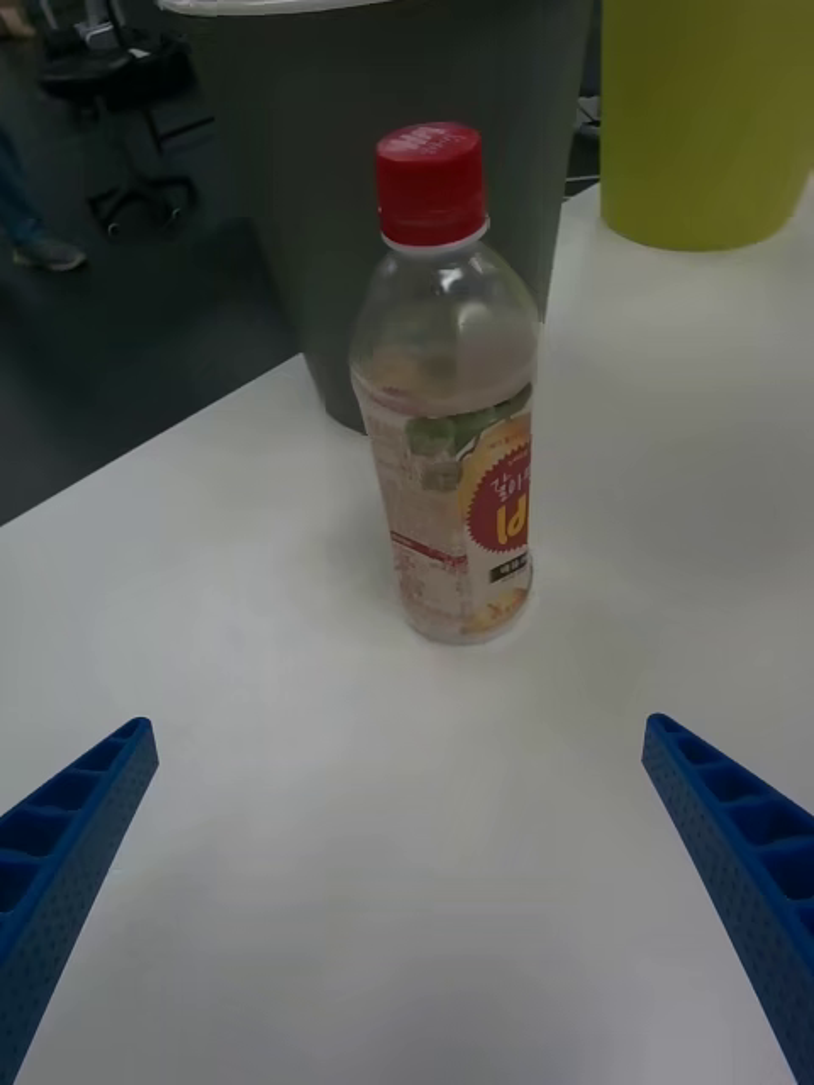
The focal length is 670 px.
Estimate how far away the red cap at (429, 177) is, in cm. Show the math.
Physical size ≈ 3.4 cm
Edges: (426, 124), (434, 245)
Size in pixels = √((434 - 426)² + (245 - 124)²) = 121 px
Depth = focal length · physical size / size in pixels = 670 · 3.4 / 121 = 18.8 cm
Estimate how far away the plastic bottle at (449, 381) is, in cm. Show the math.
Physical size ≈ 6.0 cm
Edges: (352, 379), (530, 384)
Size in pixels = √((530 - 352)² + (384 - 379)²) = 178 px
Depth = focal length · physical size / size in pixels = 670 · 6.0 / 178 = 22.6 cm
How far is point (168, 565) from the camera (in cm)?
38.4
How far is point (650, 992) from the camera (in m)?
0.224
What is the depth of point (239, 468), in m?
0.431
